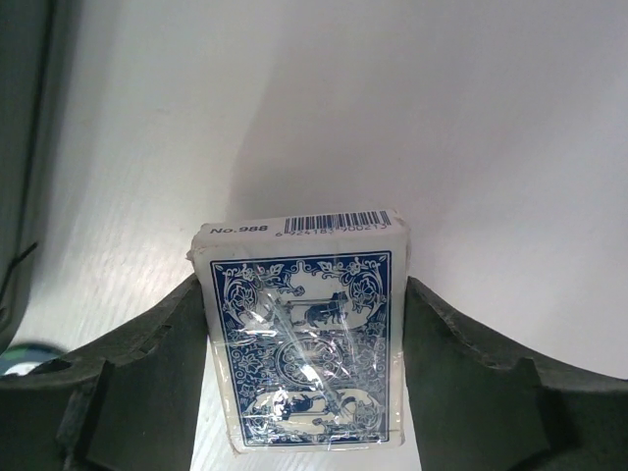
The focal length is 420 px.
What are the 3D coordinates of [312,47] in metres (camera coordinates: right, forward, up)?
(0.000, 0.138, 0.061)

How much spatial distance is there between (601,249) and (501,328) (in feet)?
0.177

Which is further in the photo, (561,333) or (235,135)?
(561,333)

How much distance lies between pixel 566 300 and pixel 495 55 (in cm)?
11.5

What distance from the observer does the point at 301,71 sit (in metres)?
0.141

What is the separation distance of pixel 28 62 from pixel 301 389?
126 millimetres

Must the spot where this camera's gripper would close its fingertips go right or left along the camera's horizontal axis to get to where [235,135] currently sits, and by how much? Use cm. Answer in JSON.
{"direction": "left", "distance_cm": 2.6}

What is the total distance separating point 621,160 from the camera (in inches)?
6.51

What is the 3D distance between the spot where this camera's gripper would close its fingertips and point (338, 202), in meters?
0.033

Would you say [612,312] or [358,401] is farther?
[612,312]

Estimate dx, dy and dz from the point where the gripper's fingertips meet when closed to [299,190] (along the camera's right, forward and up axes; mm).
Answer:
(-4, 8, 33)

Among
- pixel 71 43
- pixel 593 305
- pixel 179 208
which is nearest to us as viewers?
pixel 71 43

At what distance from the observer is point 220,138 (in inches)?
5.78

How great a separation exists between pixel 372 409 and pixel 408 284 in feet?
0.164

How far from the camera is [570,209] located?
0.172 metres

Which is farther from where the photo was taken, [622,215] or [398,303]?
[622,215]

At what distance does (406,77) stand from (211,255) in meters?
0.089

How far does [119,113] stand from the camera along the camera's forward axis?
0.140 meters

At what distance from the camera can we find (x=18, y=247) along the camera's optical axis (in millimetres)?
134

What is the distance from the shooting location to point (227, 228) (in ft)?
0.433

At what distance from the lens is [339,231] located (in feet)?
0.408

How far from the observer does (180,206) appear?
0.155 meters

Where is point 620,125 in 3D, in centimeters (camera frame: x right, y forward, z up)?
(11.7, 16.0, 4.2)

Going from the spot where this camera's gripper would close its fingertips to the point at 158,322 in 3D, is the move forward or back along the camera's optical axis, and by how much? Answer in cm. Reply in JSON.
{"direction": "back", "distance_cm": 5.1}

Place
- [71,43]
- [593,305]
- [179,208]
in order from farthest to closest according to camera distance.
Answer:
[593,305], [179,208], [71,43]

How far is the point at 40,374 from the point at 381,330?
95mm

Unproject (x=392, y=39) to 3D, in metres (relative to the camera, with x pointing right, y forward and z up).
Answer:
(0.026, 0.139, 0.065)
